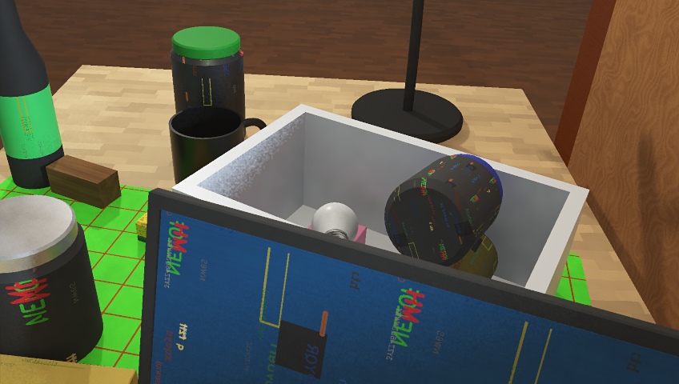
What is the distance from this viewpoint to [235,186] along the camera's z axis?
0.57 meters

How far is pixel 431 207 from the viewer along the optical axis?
48.1cm

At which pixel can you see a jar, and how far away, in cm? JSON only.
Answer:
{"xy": [443, 209], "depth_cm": 47.6}

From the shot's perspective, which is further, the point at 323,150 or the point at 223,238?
the point at 323,150

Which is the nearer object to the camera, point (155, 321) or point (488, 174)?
point (155, 321)

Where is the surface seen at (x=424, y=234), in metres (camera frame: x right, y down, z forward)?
(0.067, 0.034, 0.491)

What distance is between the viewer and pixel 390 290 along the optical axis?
305 mm

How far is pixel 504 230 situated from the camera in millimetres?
596

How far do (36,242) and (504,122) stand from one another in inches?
26.94

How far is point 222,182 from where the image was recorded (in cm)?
55.6

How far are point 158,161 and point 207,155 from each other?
0.12 meters

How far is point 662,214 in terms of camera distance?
2.638 feet

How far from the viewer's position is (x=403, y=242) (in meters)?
0.50

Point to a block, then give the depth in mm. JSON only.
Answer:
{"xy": [84, 182], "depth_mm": 680}

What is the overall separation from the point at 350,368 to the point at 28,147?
523mm

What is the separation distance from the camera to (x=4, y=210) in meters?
0.47

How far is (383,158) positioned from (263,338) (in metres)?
0.32

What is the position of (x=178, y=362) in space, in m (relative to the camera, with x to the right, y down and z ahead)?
(-0.093, 0.099, 0.361)
